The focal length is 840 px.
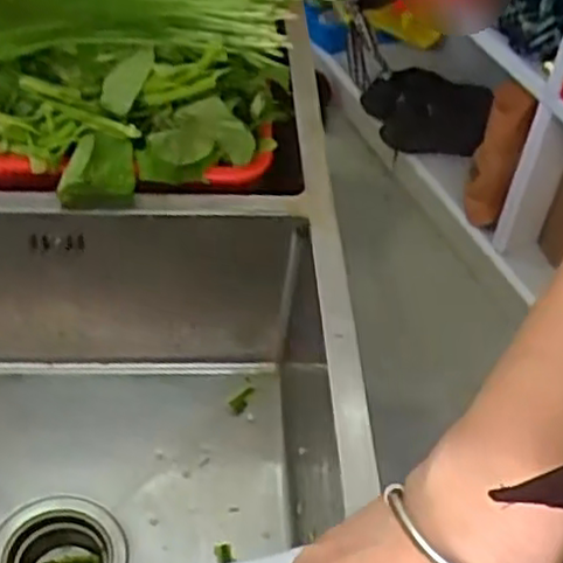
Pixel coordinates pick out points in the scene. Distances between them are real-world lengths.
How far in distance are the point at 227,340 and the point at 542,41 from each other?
0.763m

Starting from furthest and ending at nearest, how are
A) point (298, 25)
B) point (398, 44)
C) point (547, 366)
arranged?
point (398, 44)
point (298, 25)
point (547, 366)

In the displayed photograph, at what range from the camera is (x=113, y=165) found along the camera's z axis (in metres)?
0.607

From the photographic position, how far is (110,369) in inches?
28.41

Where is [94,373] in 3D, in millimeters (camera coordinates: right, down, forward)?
(-162, 79, 718)

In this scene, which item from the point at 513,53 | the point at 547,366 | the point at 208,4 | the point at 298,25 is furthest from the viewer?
the point at 513,53

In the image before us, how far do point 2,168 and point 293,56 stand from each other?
24.5 cm

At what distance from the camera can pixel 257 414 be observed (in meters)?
0.719

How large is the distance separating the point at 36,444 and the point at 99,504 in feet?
0.238

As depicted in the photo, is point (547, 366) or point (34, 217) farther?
point (34, 217)

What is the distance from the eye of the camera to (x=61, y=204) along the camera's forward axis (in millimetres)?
610

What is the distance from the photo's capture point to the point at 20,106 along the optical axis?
2.205 feet

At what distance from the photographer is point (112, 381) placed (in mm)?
720

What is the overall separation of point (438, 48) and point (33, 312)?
0.897 m

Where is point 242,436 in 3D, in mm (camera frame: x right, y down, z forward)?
(-33, 131, 709)

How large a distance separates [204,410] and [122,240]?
0.574 ft

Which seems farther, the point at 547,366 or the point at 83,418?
the point at 83,418

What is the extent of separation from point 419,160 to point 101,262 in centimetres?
89.6

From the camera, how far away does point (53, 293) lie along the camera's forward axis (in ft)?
2.189

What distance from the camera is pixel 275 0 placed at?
61.3 centimetres

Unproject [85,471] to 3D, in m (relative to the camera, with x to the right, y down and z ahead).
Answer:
(-0.158, 0.153, 0.669)

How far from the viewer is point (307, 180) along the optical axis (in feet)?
2.221
